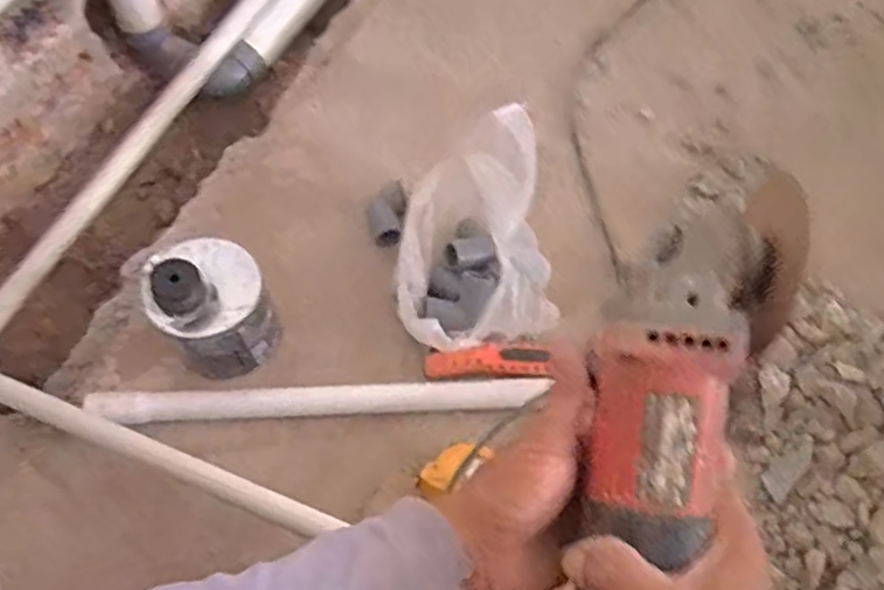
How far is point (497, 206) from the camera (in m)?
0.627
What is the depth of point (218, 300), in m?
0.606
